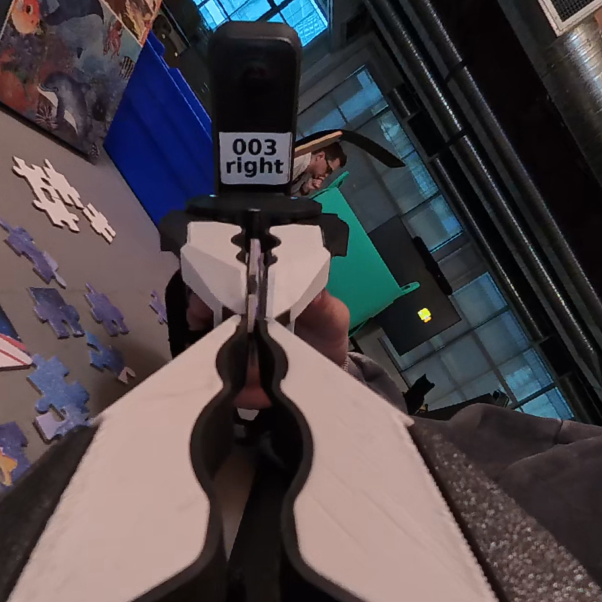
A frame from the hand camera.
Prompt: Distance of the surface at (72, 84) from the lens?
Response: About 44.4 cm.

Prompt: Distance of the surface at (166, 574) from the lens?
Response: About 6.3 cm.

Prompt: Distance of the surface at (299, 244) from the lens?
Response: About 23.1 cm.

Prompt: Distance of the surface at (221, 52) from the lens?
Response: About 27.0 cm.

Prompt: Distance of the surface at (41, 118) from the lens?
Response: About 42.7 cm.

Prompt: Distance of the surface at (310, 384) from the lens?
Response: About 10.5 cm.

